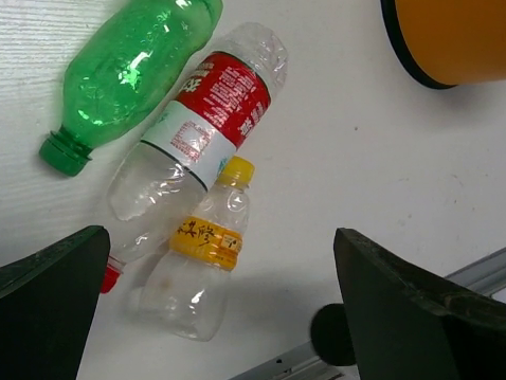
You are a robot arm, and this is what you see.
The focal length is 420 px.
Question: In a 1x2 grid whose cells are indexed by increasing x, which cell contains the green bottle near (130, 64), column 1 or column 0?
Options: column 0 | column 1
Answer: column 0

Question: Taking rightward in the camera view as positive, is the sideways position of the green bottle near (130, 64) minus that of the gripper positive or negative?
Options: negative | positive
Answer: negative

